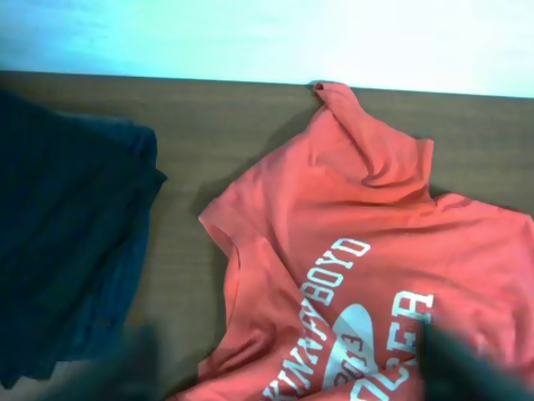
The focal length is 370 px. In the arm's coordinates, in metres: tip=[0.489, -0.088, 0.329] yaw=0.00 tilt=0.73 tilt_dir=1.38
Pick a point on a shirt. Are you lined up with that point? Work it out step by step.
Shirt: pixel (379, 260)
Spot straight below the gripper: (240, 308)
Offset right in the image ≈ 0.171 m
Offset up in the image ≈ 0.059 m
Image right, in the arm's axes = (cos(yaw), sin(yaw)) = (cos(0.00), sin(0.00)) = (1.000, 0.000)
Image up, in the arm's axes = (-sin(yaw), cos(yaw)) = (0.000, 1.000)
Move = offset right * image right + offset up * image up = 0.171 * (1.000, 0.000) + 0.059 * (0.000, 1.000) = (0.171, 0.059) m
New position = tip + move = (0.489, -0.088) + (0.171, 0.059) = (0.660, -0.029) m
Distance to move = sqrt(0.171^2 + 0.059^2) = 0.181 m
Lined up (within 0.02 m)? 0.181 >= 0.02, so no
